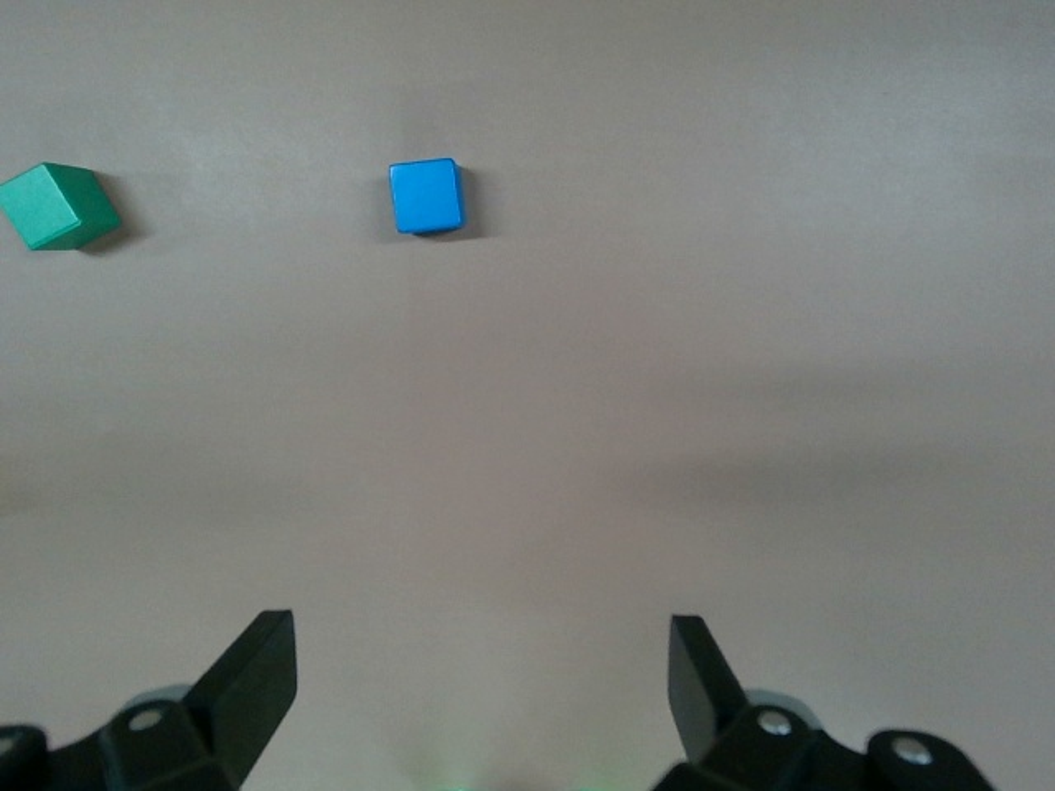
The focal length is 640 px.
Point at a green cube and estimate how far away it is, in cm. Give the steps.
Pixel: (58, 205)
Endpoints: (16, 230), (99, 183)
Apparent size = sqrt((99 - 16)^2 + (230 - 183)^2) = 95 px
Actual size: about 6.9 cm
Distance from the camera = focal length * actual size / apparent size = 640 * 6.9 / 95 = 46.5 cm
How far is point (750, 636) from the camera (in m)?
0.61
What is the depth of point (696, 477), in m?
0.57
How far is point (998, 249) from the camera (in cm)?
52.9
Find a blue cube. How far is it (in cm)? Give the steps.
Pixel: (427, 196)
Endpoints: (423, 161), (432, 235)
Apparent size = sqrt((432 - 423)^2 + (235 - 161)^2) = 75 px
Actual size: about 5.3 cm
Distance from the camera = focal length * actual size / apparent size = 640 * 5.3 / 75 = 45.2 cm
